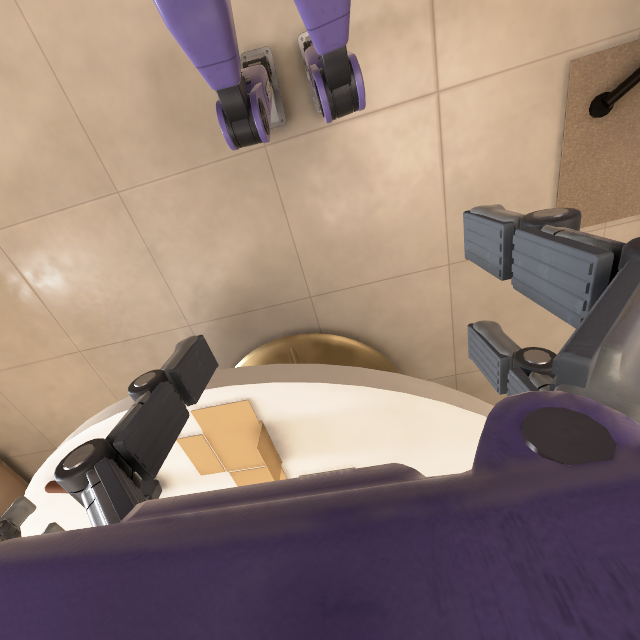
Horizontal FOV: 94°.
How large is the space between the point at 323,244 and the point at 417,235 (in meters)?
0.378

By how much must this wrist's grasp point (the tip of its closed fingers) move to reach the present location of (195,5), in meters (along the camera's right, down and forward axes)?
(-0.187, -0.459, 0.285)

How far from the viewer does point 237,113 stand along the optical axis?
592mm

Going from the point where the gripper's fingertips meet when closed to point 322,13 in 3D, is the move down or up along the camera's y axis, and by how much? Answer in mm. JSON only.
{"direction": "up", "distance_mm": 482}

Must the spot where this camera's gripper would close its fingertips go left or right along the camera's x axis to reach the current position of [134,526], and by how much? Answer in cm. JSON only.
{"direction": "left", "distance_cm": 2.7}

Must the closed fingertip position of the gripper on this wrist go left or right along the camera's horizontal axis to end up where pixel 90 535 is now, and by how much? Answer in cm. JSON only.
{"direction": "left", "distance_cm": 3.2}

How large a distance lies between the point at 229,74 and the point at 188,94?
2.048ft

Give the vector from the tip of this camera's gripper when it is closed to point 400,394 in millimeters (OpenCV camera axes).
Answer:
(145, 138, 409)

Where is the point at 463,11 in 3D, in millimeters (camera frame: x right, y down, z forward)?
(426, -916, 882)

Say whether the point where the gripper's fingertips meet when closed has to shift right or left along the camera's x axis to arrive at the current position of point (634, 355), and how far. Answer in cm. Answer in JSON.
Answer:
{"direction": "right", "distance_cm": 4.0}

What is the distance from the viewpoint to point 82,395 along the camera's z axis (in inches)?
63.99

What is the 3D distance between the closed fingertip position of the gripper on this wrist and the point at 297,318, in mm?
1235

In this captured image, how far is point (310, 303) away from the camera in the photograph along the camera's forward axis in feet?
4.397

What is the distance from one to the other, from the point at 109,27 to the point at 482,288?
62.96 inches

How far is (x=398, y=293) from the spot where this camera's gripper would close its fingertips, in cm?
121.7

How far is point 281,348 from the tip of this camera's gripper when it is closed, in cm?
127.1

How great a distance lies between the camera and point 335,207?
1147 mm

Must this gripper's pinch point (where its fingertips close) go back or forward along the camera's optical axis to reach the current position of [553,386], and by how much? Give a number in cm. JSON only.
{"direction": "back", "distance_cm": 10.1}

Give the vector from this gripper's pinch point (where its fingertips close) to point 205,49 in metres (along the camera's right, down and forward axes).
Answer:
(-0.192, -0.442, 0.338)

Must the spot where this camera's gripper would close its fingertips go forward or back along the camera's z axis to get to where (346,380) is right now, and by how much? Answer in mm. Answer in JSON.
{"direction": "forward", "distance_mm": 413}
